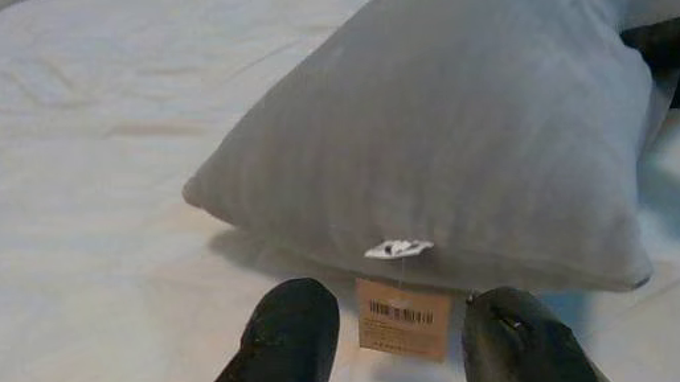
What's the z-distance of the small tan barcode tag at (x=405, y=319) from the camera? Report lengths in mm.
256 mm or so.
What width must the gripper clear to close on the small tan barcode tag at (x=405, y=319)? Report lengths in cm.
Close to 4.4 cm.
